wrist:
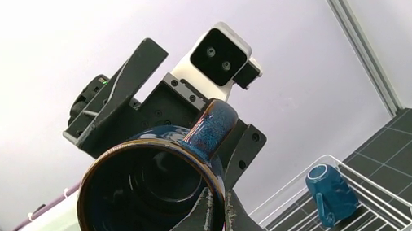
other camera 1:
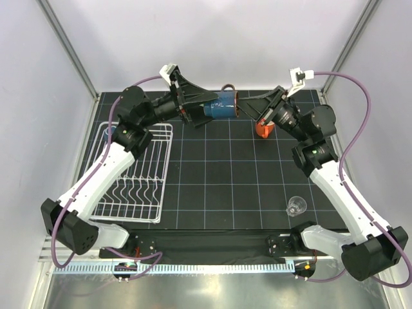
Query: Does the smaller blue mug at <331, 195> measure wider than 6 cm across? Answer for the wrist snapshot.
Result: Yes
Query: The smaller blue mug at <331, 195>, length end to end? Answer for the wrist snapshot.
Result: Around 13.0 cm
